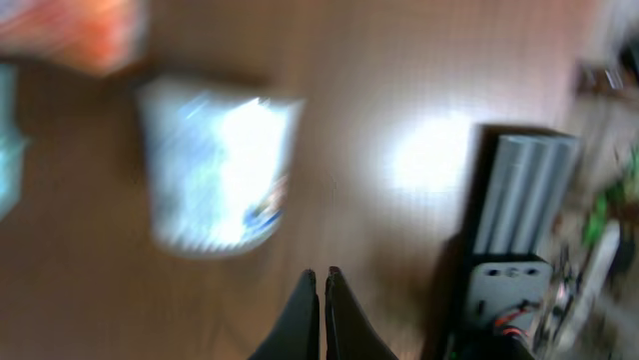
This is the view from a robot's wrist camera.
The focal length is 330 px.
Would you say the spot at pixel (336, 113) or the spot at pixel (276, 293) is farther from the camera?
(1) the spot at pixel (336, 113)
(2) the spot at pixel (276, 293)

2

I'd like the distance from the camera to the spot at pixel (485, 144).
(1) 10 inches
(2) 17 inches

1

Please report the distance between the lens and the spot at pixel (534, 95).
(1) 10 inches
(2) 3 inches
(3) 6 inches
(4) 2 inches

1

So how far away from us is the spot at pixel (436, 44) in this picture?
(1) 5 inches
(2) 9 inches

2

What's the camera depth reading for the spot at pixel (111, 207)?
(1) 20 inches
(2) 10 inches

2

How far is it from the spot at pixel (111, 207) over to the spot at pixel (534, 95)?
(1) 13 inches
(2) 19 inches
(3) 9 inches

1

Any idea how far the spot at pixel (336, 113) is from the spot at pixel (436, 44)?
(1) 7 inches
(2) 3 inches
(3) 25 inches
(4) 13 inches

2

